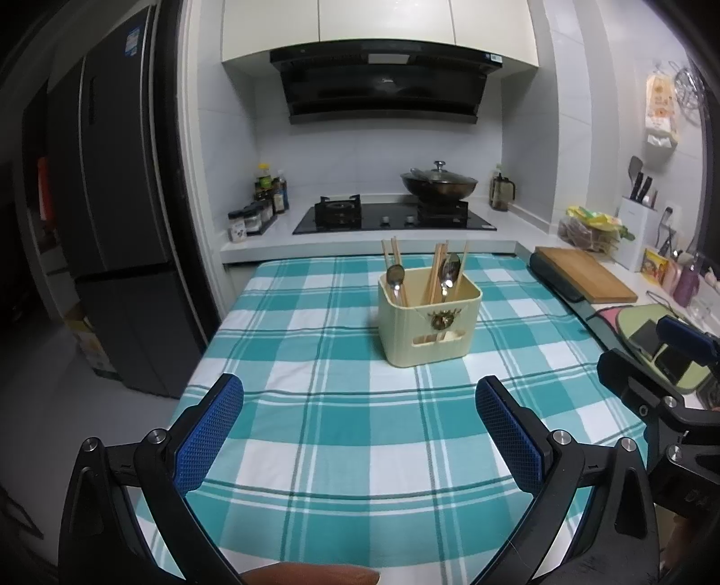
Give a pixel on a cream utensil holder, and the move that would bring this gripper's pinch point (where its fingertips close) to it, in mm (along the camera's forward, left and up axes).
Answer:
[430, 316], offset (289, -113, 6)

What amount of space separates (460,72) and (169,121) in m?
1.13

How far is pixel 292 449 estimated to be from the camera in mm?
340

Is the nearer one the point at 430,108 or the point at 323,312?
the point at 323,312

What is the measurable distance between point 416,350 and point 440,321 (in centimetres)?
6.7

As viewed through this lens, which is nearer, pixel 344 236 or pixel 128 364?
pixel 344 236

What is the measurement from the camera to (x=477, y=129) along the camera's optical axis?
114.5cm

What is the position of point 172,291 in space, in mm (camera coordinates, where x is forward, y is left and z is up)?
(878, 698, 26)

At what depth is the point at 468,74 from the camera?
834 mm

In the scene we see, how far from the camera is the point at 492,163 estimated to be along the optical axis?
1.23m

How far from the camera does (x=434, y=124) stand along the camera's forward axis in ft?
3.78

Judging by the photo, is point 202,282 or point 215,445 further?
point 202,282

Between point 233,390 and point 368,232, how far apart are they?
87.2 centimetres

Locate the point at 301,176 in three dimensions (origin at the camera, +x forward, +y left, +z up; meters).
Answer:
(1.298, 0.284, 0.618)

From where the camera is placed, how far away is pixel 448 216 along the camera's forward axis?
3.442 feet

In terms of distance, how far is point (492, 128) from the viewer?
1.13 metres

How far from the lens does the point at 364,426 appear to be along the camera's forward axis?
1.223ft

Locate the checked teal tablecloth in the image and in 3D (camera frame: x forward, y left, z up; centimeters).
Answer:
(315, 342), at (53.9, 8.3, -8.7)

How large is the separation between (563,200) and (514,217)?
0.30 m
